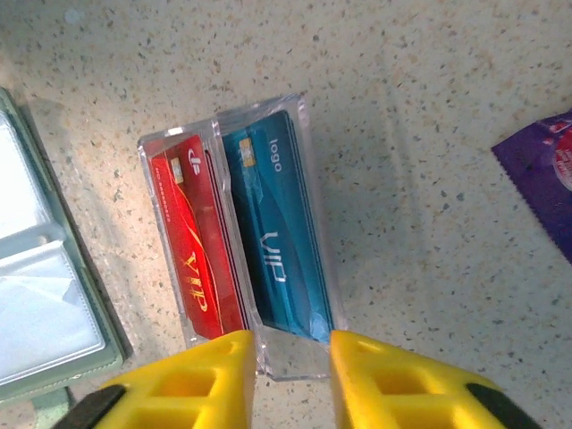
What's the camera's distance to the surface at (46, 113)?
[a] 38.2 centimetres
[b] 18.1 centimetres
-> [b]
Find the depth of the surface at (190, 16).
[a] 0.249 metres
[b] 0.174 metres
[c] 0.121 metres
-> [b]
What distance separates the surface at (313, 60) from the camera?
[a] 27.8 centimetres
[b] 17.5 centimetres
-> [b]
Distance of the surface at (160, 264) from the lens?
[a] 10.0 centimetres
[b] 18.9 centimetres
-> [b]
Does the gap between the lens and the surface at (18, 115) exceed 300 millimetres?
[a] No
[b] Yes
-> [a]
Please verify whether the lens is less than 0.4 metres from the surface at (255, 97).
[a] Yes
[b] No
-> [a]
